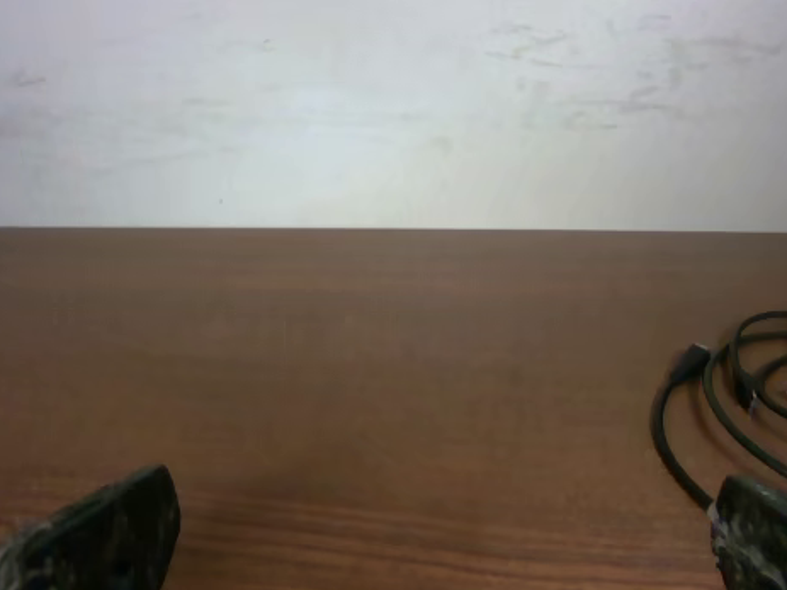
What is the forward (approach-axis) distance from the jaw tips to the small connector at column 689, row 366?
26.3 centimeters
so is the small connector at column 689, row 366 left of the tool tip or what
no
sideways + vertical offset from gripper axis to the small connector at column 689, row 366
right: 16.7 centimeters, then down: 12.9 centimeters
